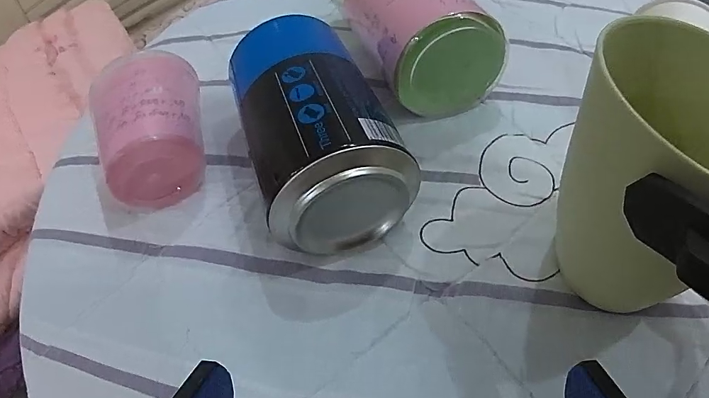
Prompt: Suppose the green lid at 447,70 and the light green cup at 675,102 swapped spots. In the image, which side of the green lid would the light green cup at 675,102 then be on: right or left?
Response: left

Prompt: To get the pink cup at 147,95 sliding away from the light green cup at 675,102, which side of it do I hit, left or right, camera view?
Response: right

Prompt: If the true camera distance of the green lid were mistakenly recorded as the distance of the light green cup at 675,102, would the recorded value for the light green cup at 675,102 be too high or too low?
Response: too high

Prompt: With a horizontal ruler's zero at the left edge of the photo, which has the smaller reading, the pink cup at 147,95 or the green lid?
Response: the pink cup

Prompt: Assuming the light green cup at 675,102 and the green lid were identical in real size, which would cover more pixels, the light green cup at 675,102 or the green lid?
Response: the light green cup

